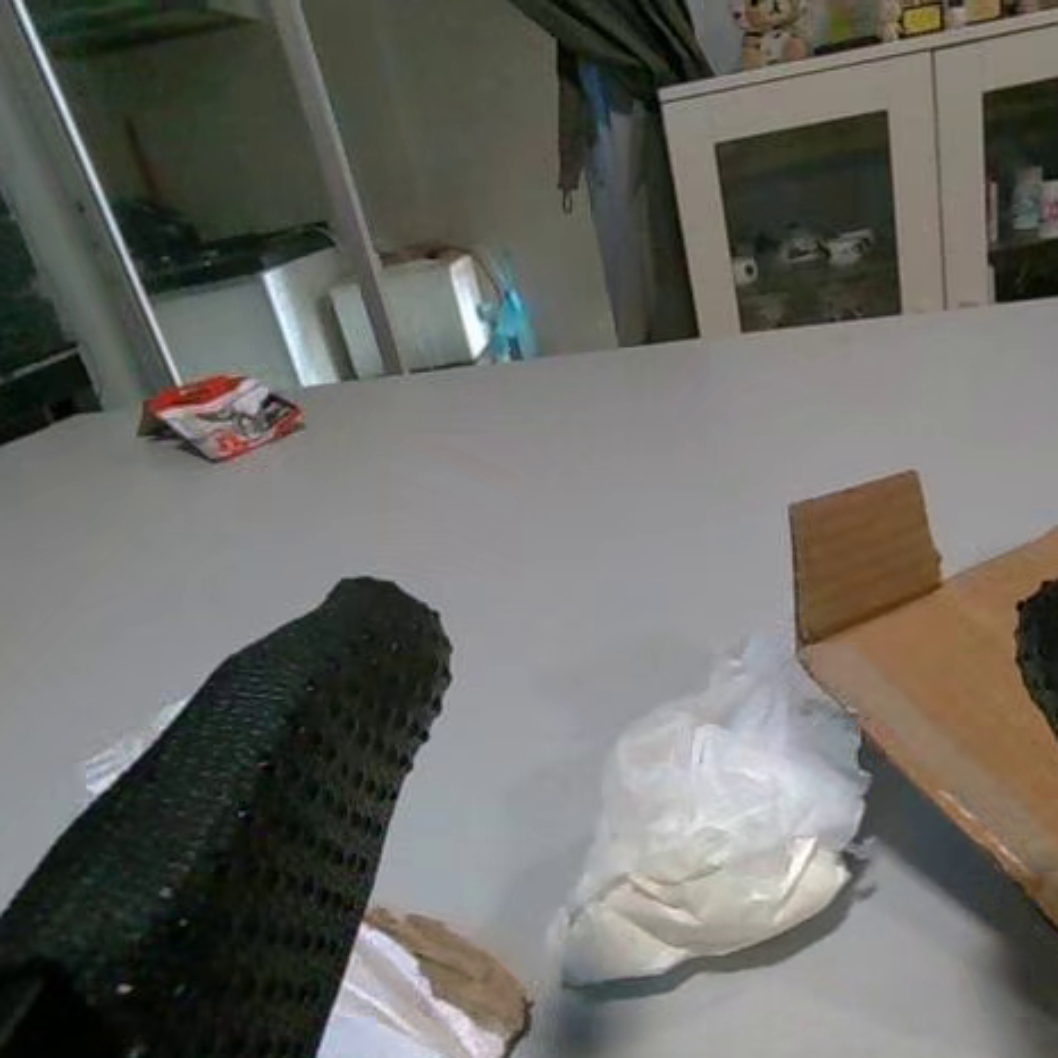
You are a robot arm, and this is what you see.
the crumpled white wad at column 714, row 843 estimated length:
68 millimetres
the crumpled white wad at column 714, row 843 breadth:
44 millimetres
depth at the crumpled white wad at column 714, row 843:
160 millimetres
